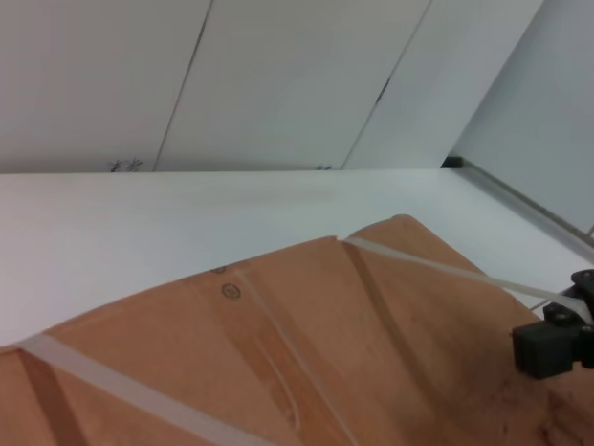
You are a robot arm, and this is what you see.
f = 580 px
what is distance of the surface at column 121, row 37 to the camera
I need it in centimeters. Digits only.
62.4
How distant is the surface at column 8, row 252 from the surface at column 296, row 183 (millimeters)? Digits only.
480
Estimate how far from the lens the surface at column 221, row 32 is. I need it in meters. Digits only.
0.700
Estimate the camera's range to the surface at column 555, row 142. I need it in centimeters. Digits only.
119.7
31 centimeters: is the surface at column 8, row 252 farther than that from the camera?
yes
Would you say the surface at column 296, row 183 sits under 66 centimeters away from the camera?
no
